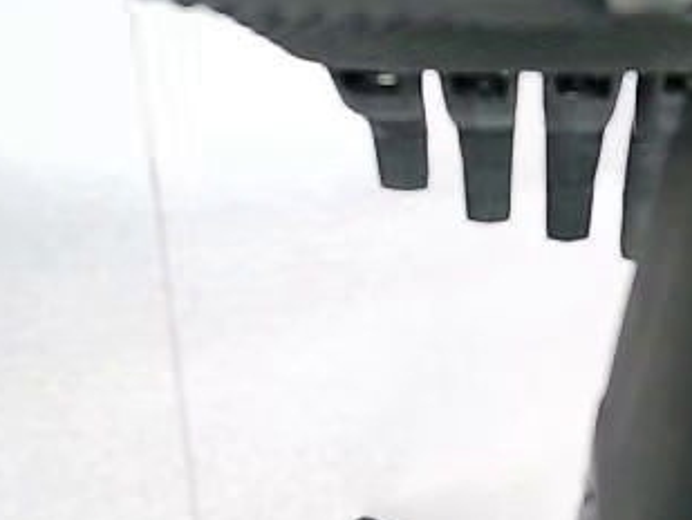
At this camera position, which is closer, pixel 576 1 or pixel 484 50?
pixel 576 1

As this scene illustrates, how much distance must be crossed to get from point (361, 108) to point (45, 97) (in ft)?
1.65

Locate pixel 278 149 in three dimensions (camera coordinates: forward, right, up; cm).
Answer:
(68.1, -5.8, 10.5)

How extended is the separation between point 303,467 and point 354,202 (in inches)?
11.08

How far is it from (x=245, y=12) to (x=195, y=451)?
2.059 feet

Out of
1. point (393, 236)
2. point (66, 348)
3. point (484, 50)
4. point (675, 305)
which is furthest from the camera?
point (393, 236)

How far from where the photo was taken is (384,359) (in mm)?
780

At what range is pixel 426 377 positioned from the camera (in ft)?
2.70

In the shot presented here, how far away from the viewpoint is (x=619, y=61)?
8.0cm

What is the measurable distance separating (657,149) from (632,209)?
19 millimetres

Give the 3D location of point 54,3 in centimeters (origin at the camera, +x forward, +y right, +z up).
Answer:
(56.7, -20.2, 18.5)

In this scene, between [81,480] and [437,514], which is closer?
[81,480]

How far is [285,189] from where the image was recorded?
687mm

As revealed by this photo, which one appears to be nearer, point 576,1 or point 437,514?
point 576,1

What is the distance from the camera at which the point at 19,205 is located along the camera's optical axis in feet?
1.85

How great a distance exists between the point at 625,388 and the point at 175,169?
0.59 m

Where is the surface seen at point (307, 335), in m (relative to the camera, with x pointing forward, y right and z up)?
(0.718, -0.035, -0.077)

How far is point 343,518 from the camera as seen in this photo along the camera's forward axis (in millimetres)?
764

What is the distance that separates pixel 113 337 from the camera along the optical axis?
0.61 m

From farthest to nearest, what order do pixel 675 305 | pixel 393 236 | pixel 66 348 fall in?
pixel 393 236 → pixel 66 348 → pixel 675 305

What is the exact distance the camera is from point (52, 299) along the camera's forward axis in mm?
583

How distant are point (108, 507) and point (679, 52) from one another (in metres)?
0.63

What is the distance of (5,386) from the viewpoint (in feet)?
1.87
